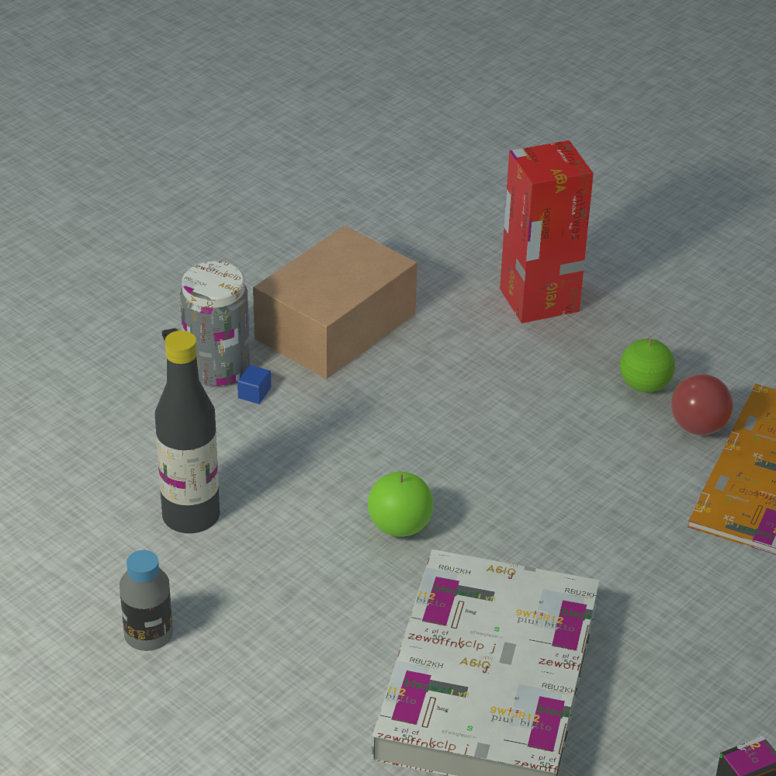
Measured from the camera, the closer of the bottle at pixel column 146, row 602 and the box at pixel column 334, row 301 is the bottle.
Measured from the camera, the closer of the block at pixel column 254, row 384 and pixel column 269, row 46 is the block at pixel column 254, row 384.
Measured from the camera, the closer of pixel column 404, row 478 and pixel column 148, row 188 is pixel column 404, row 478.
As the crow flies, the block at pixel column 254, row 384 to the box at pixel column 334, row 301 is 0.13 m.
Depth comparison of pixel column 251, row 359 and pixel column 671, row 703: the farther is pixel column 251, row 359.
